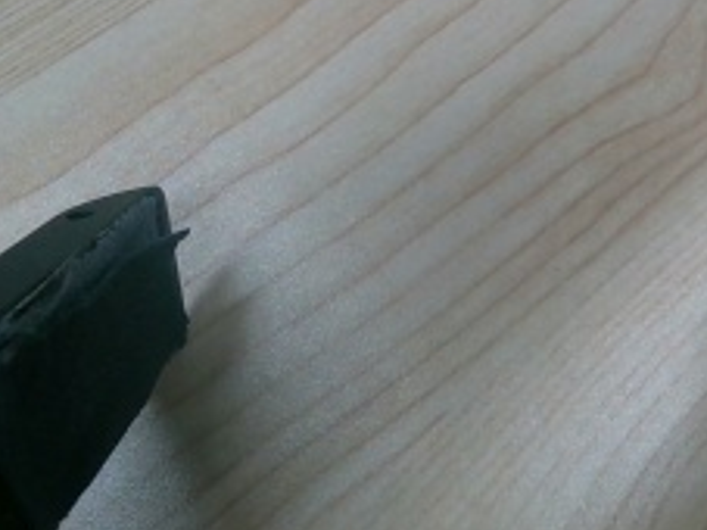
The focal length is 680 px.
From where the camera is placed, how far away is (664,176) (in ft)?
0.331

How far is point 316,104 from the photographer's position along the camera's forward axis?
112mm

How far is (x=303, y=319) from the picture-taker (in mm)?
102

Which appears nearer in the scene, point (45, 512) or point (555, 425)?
point (45, 512)

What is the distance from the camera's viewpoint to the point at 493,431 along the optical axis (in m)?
0.093

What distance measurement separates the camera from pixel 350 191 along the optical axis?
0.107m

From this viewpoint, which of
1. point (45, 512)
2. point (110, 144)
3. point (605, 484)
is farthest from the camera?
point (110, 144)

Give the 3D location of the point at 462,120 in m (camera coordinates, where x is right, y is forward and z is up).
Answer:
(0.018, 0.108, 0.024)

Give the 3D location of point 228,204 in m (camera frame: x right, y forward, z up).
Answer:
(-0.019, 0.109, 0.010)

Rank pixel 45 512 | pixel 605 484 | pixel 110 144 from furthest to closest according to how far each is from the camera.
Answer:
pixel 110 144 > pixel 605 484 > pixel 45 512

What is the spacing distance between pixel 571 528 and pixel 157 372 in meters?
0.056

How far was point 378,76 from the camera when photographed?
0.113m

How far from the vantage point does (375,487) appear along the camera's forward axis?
3.68 inches

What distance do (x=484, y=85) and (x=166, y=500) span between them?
0.255 ft

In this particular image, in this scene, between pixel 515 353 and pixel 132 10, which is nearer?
pixel 515 353

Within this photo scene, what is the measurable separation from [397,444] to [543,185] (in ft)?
0.147

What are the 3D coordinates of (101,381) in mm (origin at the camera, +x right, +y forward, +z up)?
(-25, 74, -12)

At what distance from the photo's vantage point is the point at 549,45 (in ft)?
0.362

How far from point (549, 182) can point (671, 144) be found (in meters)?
0.021

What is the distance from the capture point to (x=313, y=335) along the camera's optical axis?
0.331 feet

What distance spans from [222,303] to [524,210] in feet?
0.156

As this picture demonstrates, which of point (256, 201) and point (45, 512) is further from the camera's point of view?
point (256, 201)

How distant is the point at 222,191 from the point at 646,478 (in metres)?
0.075
